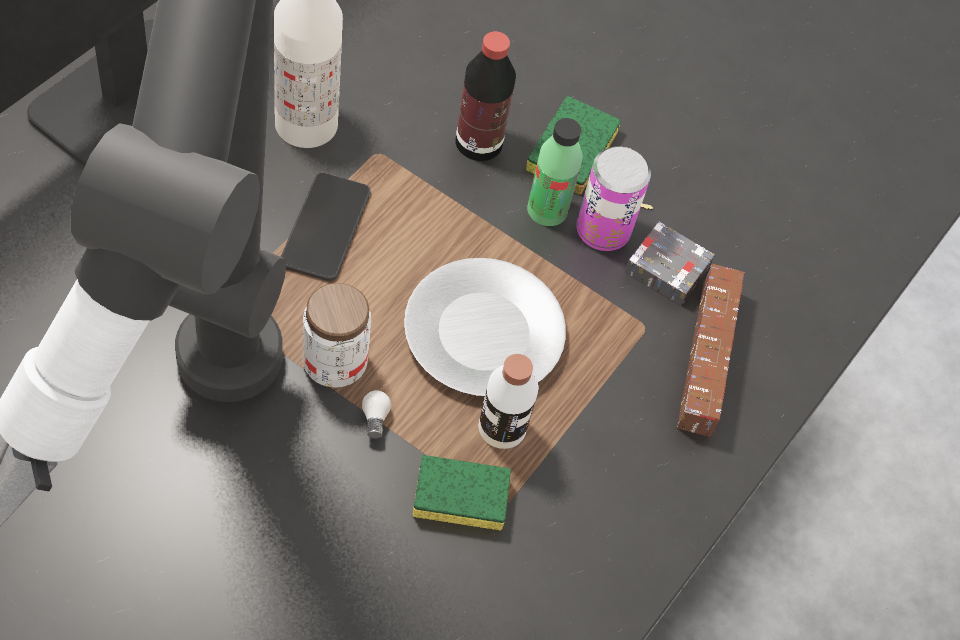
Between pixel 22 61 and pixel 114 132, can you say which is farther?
pixel 22 61

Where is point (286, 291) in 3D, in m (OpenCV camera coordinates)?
(-0.218, -0.032, 1.687)

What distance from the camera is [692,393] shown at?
1.626 m

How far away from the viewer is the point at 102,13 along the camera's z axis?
1.632 meters

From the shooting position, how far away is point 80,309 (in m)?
1.008

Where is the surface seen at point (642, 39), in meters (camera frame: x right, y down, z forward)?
(0.212, -0.365, 1.952)

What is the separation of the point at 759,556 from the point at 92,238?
5.210 ft

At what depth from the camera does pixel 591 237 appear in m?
1.747

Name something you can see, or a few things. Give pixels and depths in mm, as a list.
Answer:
- can (613, 198): 1675 mm
- bottle (508, 402): 1532 mm

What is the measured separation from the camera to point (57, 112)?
1773 millimetres

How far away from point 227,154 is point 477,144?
798 millimetres

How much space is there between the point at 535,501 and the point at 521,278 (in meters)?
0.273

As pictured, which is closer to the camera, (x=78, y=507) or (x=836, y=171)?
(x=78, y=507)

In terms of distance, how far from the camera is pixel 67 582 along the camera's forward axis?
1481 millimetres

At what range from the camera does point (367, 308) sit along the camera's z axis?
1.557 meters

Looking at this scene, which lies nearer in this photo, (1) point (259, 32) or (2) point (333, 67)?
(1) point (259, 32)

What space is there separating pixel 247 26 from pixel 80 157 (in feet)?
2.486

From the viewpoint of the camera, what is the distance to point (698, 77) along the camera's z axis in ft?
6.323
